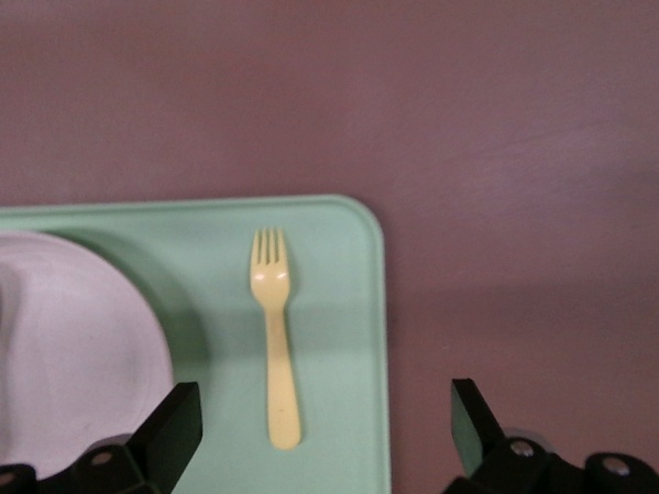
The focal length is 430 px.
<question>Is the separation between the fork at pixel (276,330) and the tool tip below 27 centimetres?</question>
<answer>Yes.</answer>
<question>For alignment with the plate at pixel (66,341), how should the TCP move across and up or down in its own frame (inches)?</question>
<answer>It's 7.4 inches left and 1.2 inches down.</answer>
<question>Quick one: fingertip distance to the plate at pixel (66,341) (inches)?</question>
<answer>About 9.1 inches from the plate at pixel (66,341).</answer>
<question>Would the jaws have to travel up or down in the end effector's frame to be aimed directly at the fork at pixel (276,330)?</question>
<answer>The gripper should go down.</answer>
